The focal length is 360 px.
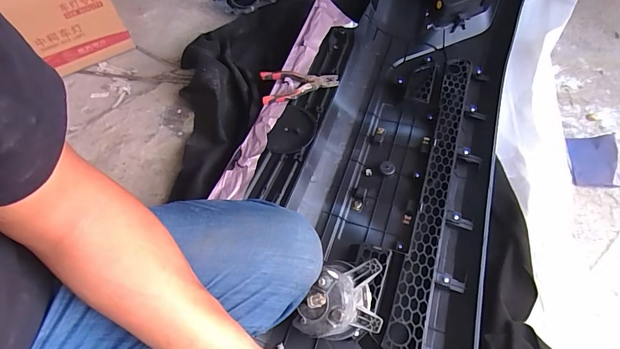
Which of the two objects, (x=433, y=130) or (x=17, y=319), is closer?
(x=17, y=319)

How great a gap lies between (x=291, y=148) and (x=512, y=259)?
1.690ft

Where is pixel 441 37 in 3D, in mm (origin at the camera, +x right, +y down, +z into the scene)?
(387, -401, 1049)

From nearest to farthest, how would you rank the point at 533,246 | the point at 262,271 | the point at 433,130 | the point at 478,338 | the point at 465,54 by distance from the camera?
the point at 262,271
the point at 478,338
the point at 533,246
the point at 433,130
the point at 465,54

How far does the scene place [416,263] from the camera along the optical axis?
2.287 ft

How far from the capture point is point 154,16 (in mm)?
1264

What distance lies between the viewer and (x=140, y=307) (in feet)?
1.131

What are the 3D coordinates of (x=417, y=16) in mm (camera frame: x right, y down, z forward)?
(315, -464, 1046)

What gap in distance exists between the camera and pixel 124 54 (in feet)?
3.703

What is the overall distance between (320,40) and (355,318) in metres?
0.723

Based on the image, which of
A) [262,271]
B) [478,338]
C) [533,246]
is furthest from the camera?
[533,246]

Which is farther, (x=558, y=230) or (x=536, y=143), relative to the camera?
(x=536, y=143)

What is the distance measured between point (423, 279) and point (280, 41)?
0.743m

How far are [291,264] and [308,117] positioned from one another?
49.5 cm

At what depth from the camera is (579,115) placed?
3.114ft

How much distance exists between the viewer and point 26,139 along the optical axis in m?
0.246

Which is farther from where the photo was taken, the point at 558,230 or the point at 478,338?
the point at 558,230

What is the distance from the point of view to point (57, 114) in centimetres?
28.1

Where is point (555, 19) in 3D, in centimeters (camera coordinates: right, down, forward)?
(67.3, -42.3, 97.8)

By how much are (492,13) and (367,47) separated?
0.367 metres

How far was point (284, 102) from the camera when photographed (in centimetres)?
88.7

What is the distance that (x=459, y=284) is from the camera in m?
0.687

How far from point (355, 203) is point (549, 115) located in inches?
22.81
